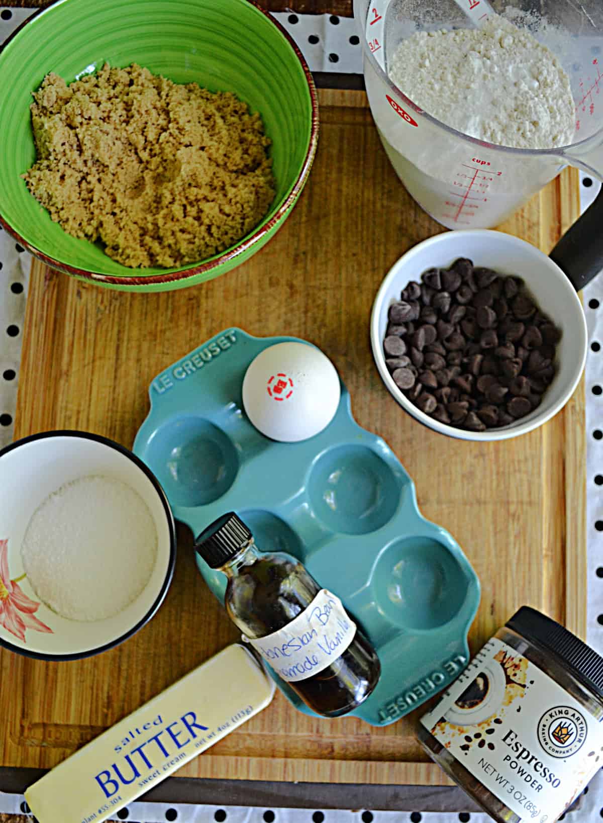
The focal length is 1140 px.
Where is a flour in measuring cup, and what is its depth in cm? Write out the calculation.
Position in the image: (488, 84)
Opposite edges: (396, 51), (573, 113)
Size in pixels = √((573 - 396)² + (113 - 51)²) = 188 px
Physical size ≈ 8.1 cm
Distance = focal length × physical size / size in pixels = 1140 × 8.1 / 188 = 49.1 cm
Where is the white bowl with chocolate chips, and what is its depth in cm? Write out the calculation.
Position in the image: (478, 335)
Opposite edges: (384, 279), (573, 391)
Size in pixels = √((573 - 384)² + (391 - 279)²) = 220 px
Physical size ≈ 10.0 cm
Distance = focal length × physical size / size in pixels = 1140 × 10.0 / 220 = 51.8 cm
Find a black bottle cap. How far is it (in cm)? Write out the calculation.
Position in the image: (222, 540)
Opposite edges: (203, 558), (242, 522)
Size in pixels = √((242 - 203)² + (558 - 522)²) = 53 px
Physical size ≈ 2.2 cm
Distance = focal length × physical size / size in pixels = 1140 × 2.2 / 53 = 47.3 cm
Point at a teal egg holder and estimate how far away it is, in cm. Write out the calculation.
Position in the image: (317, 516)
Opposite edges: (163, 371), (466, 664)
Size in pixels = √((466 - 163)² + (664 - 371)²) = 421 px
Physical size ≈ 19.2 cm
Distance = focal length × physical size / size in pixels = 1140 × 19.2 / 421 = 52.0 cm
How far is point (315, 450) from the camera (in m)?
0.52
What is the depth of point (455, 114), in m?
0.48
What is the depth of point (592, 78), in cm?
49.4
